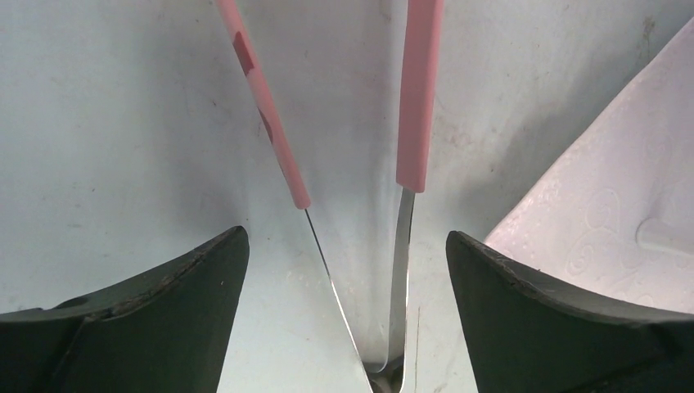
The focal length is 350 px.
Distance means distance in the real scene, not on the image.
How far is the spot at (144,38) to the spot at (493,307)? No need to be exact.
Answer:
15 cm
Camera distance of the spot at (307,120)? No need to be exact.
Answer:
15 cm
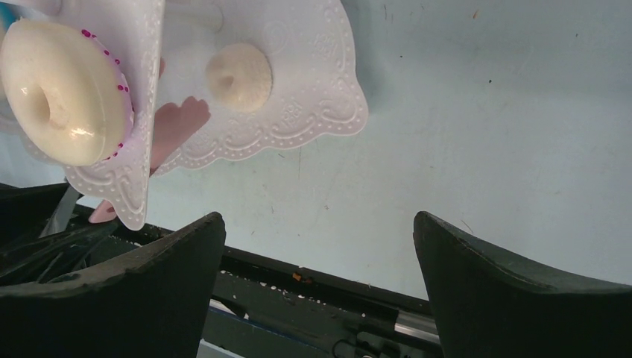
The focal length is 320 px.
How far is the spot at (33,222) to the spot at (339,344)? No need to be exact.
Answer:
29 cm
Camera distance of the spot at (451,269)? No need to be exact.
Answer:
11 cm
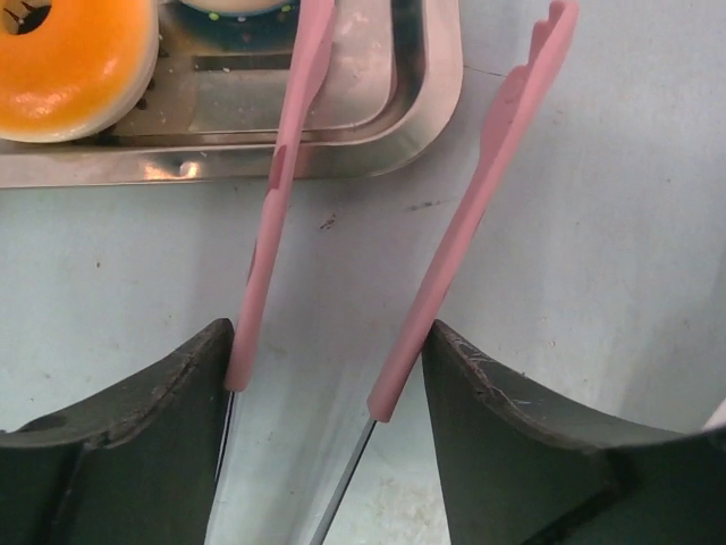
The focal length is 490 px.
How far is the spot at (454,365) to the spot at (382,225)? No need to be exact.
Answer:
6 cm
Camera distance of the spot at (454,365)? No need to be exact.
Answer:
11 cm
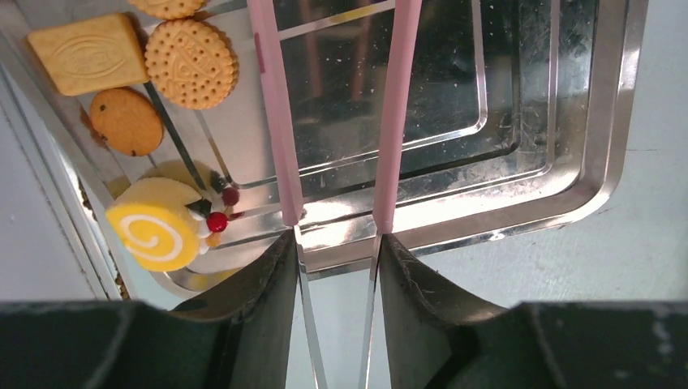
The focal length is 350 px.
How far is the spot at (416,310) to the spot at (308,341)? No need to be exact.
Answer:
29 cm
Camera distance of the spot at (501,295)? No need to be exact.
Answer:
31 cm
